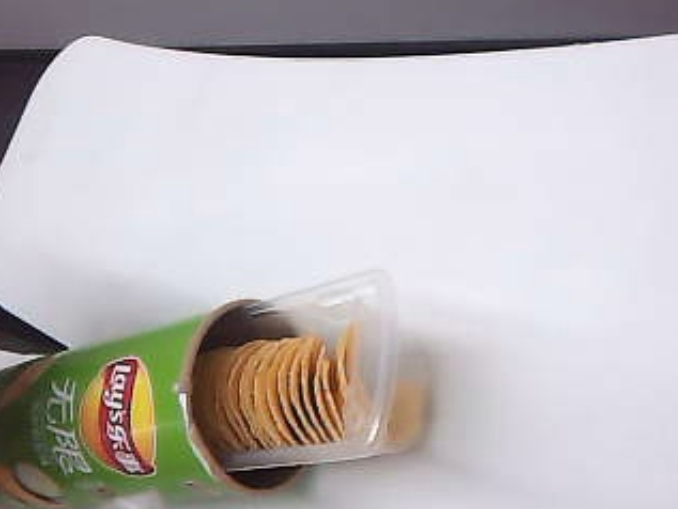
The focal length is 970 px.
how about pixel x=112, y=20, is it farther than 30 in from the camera yes
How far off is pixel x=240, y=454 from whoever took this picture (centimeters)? approx. 32.5 cm
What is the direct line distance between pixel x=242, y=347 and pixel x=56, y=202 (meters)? approx. 0.308 m
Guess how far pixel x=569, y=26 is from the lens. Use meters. approx. 1.119 m
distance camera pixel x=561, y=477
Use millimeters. approx. 312 mm
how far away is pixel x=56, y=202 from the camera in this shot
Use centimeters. approx. 59.6 cm
